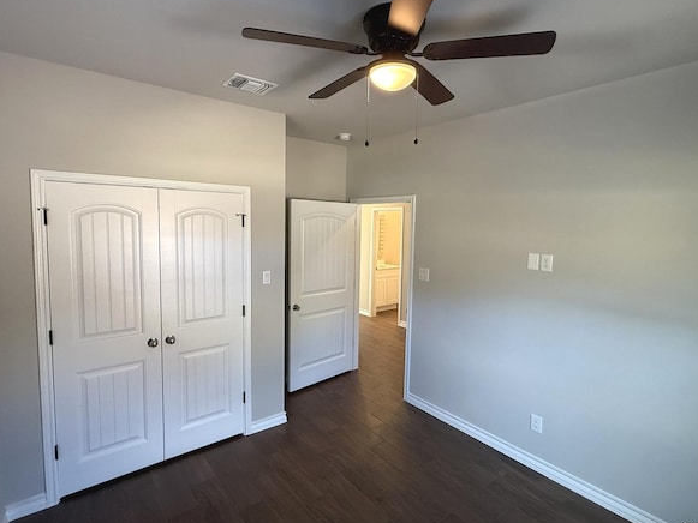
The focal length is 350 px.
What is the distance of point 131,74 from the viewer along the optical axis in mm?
2150

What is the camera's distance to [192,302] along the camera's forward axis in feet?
8.51

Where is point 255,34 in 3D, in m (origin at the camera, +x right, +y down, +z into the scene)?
(-0.34, -0.82, 1.23)

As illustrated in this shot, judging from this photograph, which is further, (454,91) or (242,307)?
(242,307)

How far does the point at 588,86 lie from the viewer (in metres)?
2.17

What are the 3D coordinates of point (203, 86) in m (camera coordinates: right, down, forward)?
(-0.98, -1.19, 2.33)

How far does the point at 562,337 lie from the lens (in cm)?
239

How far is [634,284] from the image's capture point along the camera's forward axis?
207 cm

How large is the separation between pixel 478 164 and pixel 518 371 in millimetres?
1652

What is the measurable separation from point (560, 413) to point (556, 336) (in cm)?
53

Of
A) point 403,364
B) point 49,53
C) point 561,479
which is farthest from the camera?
point 403,364

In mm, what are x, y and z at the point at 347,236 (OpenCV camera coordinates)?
(-10, -284, 3902)

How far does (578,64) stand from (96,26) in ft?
8.17

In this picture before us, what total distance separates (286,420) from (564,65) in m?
3.33

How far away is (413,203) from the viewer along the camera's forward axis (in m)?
3.33

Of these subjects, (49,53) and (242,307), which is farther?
(242,307)

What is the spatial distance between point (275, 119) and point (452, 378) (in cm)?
270

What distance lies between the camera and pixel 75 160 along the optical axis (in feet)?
6.92

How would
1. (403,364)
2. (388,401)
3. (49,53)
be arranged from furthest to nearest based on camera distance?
(403,364)
(388,401)
(49,53)

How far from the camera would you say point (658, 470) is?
2039 millimetres

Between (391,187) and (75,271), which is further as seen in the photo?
(391,187)

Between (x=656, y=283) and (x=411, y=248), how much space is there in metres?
1.82

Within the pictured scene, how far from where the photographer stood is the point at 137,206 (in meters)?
2.30
